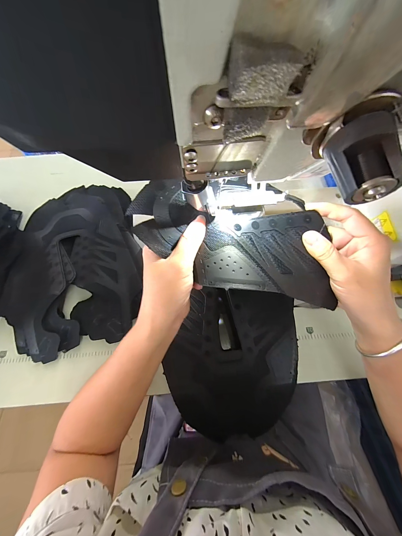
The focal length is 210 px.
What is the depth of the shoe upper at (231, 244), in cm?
21.5
